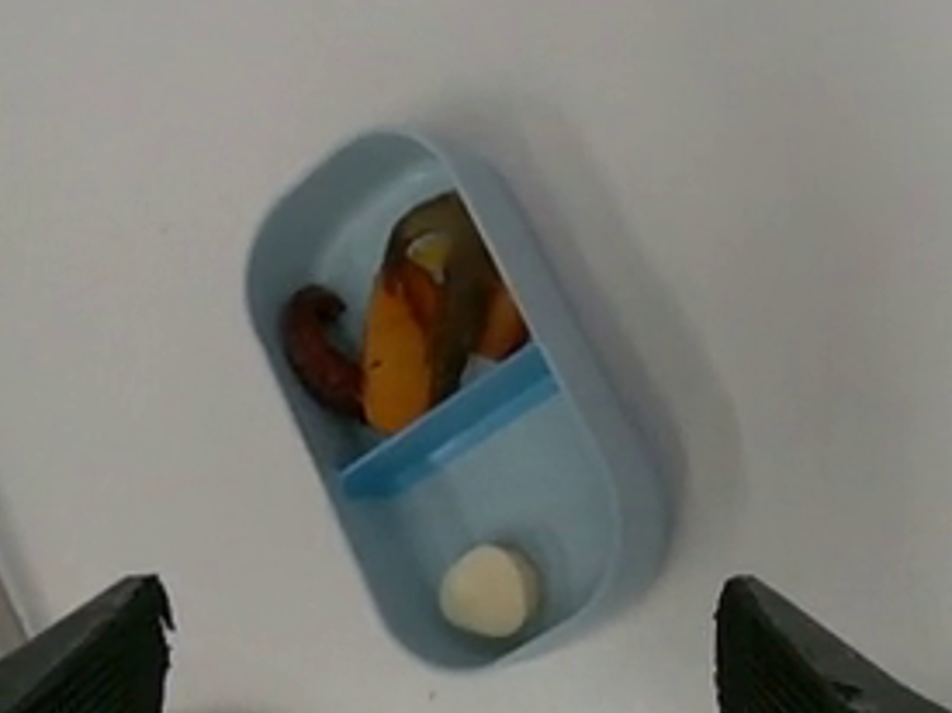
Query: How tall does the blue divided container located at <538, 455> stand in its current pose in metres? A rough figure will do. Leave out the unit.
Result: 0.04
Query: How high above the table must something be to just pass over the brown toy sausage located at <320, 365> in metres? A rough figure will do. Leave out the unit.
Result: 0.03
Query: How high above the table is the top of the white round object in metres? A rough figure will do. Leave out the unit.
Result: 0.02
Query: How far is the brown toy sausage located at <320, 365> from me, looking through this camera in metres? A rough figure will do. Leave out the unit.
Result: 0.49
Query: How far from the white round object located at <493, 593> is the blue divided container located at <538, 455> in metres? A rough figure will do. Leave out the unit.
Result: 0.05
